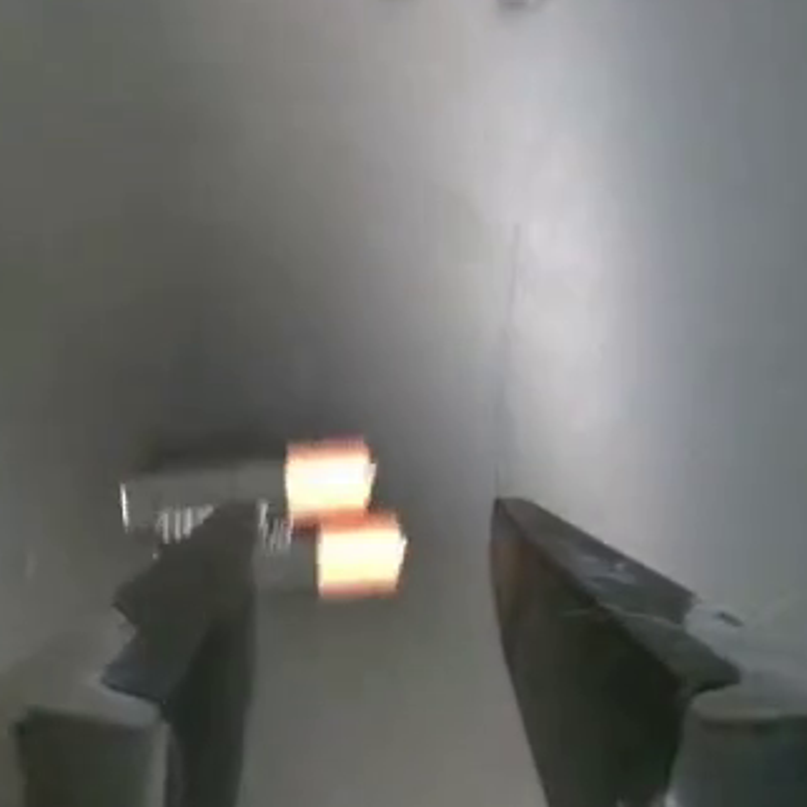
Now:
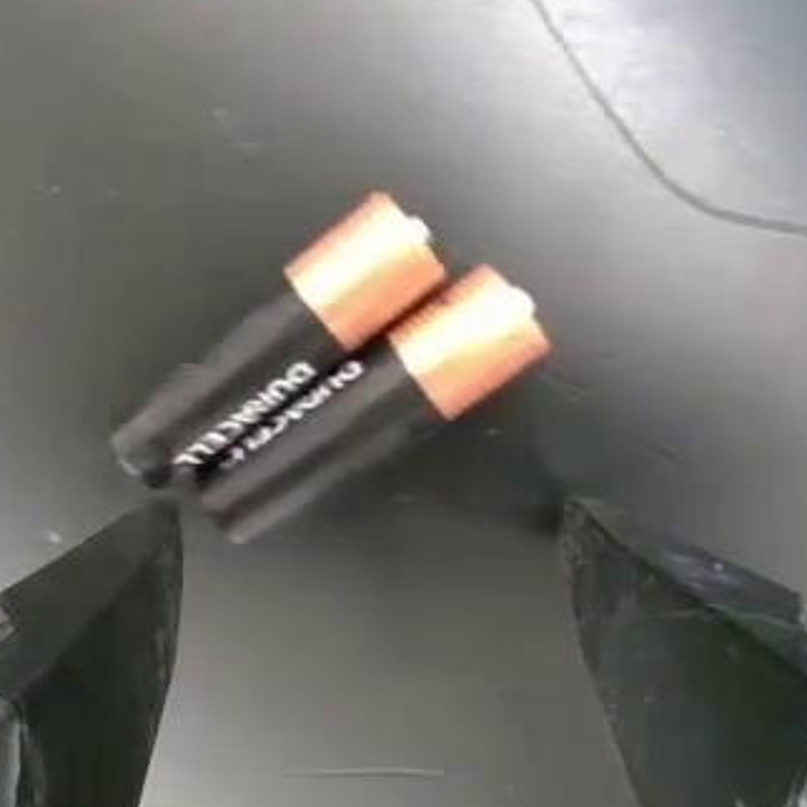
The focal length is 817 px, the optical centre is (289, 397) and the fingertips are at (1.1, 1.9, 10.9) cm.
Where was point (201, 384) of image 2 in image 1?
[204, 489]
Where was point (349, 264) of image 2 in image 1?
[323, 476]
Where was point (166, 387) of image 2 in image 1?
[179, 478]
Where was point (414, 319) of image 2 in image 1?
[339, 524]
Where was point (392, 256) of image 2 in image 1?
[348, 483]
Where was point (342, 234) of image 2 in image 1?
[329, 453]
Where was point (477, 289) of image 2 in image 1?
[380, 529]
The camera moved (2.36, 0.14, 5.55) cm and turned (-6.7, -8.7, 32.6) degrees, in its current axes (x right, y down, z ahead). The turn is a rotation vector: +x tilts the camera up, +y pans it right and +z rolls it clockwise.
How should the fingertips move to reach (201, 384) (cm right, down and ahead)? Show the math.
Match in image 1: (204, 489)
Lens distortion: small
Without the rotation = (204, 489) rotated by (6.7, 8.7, -32.6) degrees = (358, 395)
Disparity in x = 358 - 201 = 157 px
Pixels from centre = 358 - 289 = 69 px
Depth = (focal length * move right - pixels from centre * move ahead) / disparity = (817 * 2.36 - 69 * 5.55) / 157 = (1928.12 - 382.95) / 157 = 1545.17 / 157 = 9.8 cm
Right of the camera = (x - centre x) * depth / focal length = (201 - 289) * 9.8 / 817 = -1.1 cm
Down from the camera = (y - centre y) * depth / focal length = (384 - 397) * 9.8 / 817 = -0.2 cm
From the fingertips = (right, down, depth) - fingertips = (-1.1, -0.2, 9.8) - (1.1, 1.9, 10.9) = (-2.2, -2.1, -1.1) cm
Between the fingers? no
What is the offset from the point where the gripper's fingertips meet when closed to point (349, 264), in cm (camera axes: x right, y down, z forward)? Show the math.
Match in image 1: (323, 476)
Lens distortion: small
Without the rotation = (323, 476) rotated by (6.7, 8.7, -32.6) degrees = (454, 320)
Disparity in x = 454 - 349 = 105 px
Pixels from centre = 454 - 289 = 165 px
Depth = (focal length * move right - pixels from centre * move ahead) / disparity = (817 * 2.36 - 165 * 5.55) / 105 = (1928.12 - 915.75) / 105 = 1012.37 / 105 = 9.6 cm
Right of the camera = (x - centre x) * depth / focal length = (349 - 289) * 9.6 / 817 = 0.7 cm
Down from the camera = (y - centre y) * depth / focal length = (264 - 397) * 9.6 / 817 = -1.6 cm
From the fingertips = (right, down, depth) - fingertips = (0.7, -1.6, 9.6) - (1.1, 1.9, 10.9) = (-0.4, -3.5, -1.3) cm
Between the fingers? no
